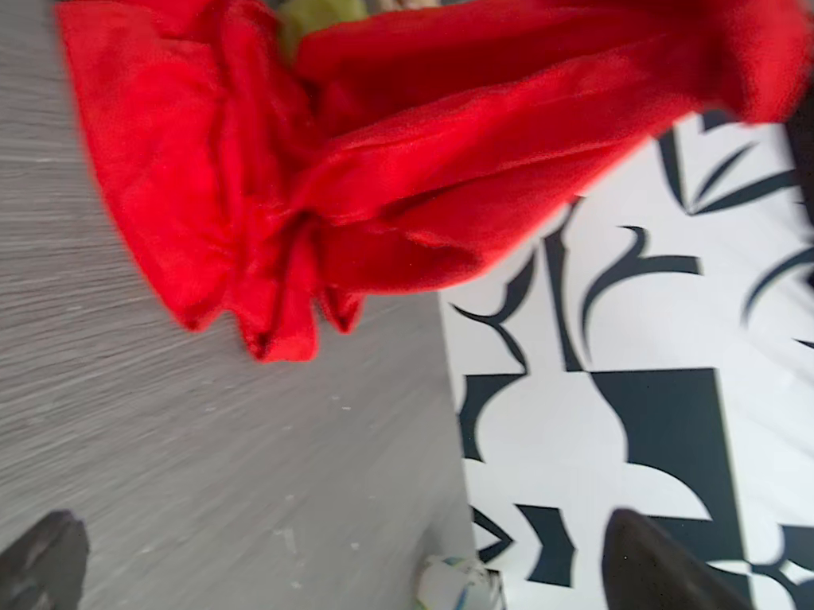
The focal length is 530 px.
From the fingertips, the distance to the red cloth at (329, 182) comes to 20.6 centimeters.
